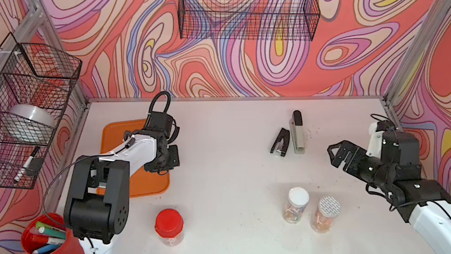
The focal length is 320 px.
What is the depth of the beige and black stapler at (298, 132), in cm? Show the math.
Physical size: about 15.4 cm
Edge pixels: (295, 110), (301, 154)
Apparent size = sqrt((301 - 295)^2 + (154 - 110)^2) = 44 px
Depth = focal length * physical size / apparent size = 320 * 15.4 / 44 = 112.0 cm
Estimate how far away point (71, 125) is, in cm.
118.9
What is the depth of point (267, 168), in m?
1.06
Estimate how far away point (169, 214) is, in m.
0.83
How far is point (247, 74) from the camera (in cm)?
119.3
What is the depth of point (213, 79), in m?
1.20
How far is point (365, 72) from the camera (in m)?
1.18
